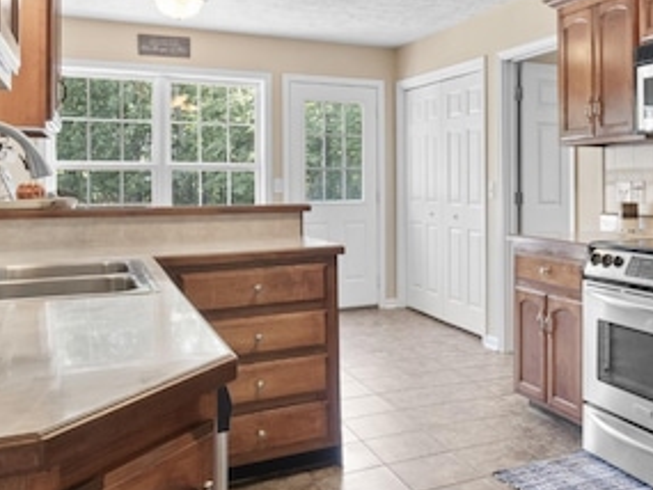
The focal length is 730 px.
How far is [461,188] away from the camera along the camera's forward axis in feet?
18.1

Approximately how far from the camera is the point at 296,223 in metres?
3.39

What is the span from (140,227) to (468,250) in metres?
2.89

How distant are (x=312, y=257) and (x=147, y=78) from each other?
361cm

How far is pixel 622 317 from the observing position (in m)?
2.71

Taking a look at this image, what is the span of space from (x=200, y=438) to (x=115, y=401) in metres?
0.25

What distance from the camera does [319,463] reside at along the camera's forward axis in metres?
3.05

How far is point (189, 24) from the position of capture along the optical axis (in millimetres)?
5791

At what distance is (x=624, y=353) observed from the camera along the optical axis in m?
2.74

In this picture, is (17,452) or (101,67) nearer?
(17,452)

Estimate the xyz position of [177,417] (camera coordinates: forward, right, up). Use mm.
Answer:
(1119, -202, -242)

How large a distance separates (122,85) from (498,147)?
9.81ft

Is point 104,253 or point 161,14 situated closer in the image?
point 104,253

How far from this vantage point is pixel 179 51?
5.93m

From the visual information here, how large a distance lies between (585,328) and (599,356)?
0.14 meters

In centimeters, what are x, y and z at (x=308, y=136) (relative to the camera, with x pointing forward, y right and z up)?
(635, -13, 95)

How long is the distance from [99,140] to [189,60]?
3.01ft

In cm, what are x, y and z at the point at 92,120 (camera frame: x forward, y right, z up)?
(595, -174, 98)

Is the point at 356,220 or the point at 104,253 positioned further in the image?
the point at 356,220

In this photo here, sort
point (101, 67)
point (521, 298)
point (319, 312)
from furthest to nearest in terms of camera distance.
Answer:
point (101, 67), point (521, 298), point (319, 312)

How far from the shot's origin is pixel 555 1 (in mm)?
3564

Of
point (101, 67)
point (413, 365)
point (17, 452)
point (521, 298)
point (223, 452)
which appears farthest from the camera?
point (101, 67)

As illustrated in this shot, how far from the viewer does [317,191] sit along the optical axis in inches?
252
